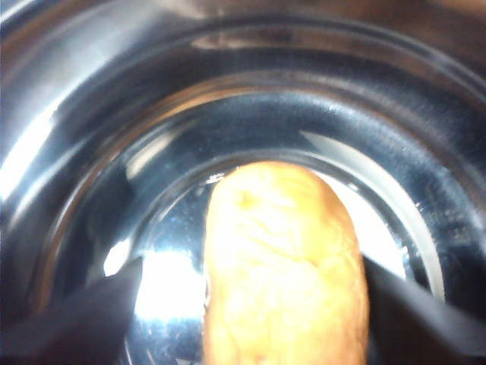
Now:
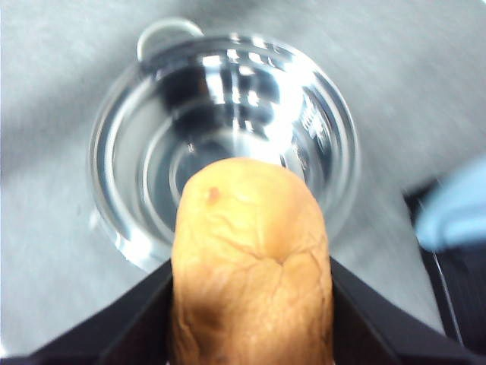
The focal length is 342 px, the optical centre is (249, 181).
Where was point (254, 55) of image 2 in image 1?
out of view
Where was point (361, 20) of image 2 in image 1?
out of view
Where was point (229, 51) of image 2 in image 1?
out of view
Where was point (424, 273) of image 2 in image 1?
out of view
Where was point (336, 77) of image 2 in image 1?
out of view
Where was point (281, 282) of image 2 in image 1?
moved
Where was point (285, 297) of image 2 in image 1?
moved
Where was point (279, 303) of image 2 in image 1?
moved
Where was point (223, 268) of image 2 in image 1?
moved
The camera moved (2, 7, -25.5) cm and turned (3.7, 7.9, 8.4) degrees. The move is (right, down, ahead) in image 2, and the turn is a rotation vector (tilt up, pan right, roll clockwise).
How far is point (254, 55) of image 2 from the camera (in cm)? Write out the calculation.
Match in image 1: out of view, so can't triangulate
Estimated depth ≈ 32.3 cm
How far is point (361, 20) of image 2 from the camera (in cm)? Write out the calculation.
Match in image 1: out of view, so can't triangulate
Estimated depth ≈ 48.9 cm
